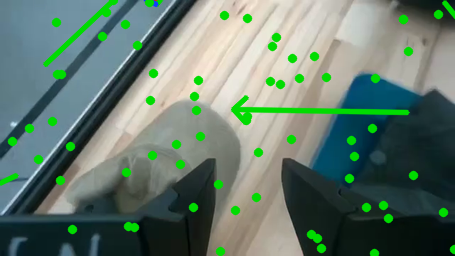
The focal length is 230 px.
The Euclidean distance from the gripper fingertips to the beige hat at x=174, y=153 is 17.6 cm.
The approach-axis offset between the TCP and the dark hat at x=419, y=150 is 13.0 cm.
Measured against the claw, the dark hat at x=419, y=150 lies right.
